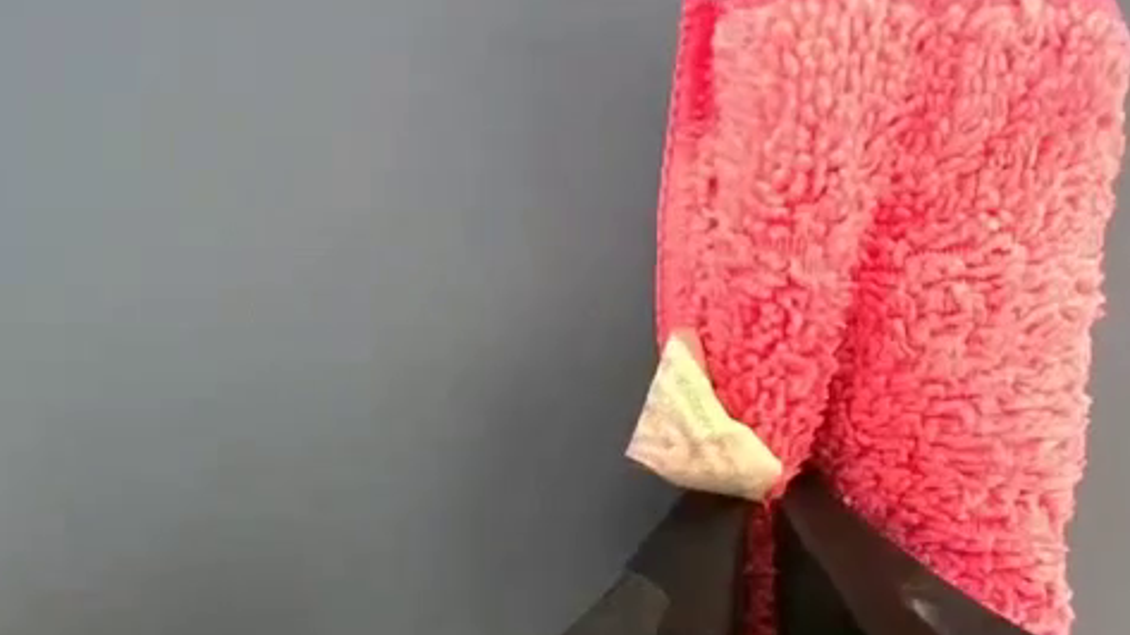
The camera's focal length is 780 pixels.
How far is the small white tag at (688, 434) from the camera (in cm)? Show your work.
Physical span ≈ 1.2 cm
Endpoints: (643, 465), (724, 411)
Apparent span = sqrt((724 - 643)^2 + (465 - 411)^2) = 97 px
Depth = focal length * physical span / apparent span = 780 * 1.2 / 97 = 9.6 cm
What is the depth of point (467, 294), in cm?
10.1
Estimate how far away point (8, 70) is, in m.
0.087
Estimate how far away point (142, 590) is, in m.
0.097
